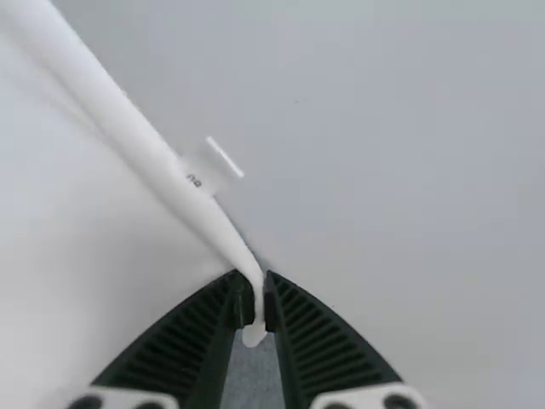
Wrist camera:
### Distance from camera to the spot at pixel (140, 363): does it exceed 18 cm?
nope

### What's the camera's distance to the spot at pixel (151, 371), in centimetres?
8.1 cm

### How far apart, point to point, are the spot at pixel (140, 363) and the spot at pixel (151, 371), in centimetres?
0.4 cm

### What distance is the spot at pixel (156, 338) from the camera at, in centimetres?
9.1 cm

